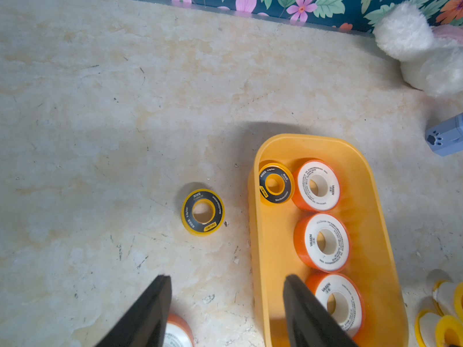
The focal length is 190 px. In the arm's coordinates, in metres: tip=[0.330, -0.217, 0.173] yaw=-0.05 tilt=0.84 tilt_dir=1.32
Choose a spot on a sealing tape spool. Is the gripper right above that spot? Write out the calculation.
Sealing tape spool: pixel (329, 260)
Going straight down, the gripper lands at: (204, 262)
Gap right in the picture ≈ 0.154 m
Gap up in the picture ≈ 0.002 m
Picture right, in the arm's axes = (cos(yaw), sin(yaw)) = (cos(-0.05), sin(-0.05)) = (0.999, -0.050)
Picture up, in the arm's axes = (-sin(yaw), cos(yaw)) = (0.050, 0.999)
Move = gap right × picture right + gap up × picture up = 0.154 × (0.999, -0.050) + 0.002 × (0.050, 0.999) = (0.154, -0.006) m
Goal = tip + move = (0.330, -0.217) + (0.154, -0.006) = (0.484, -0.223) m
Length of the move = √(0.154² + (-0.006)²) = 0.154 m
Lined up (within 0.02 m)? 0.154 ≥ 0.02, so no
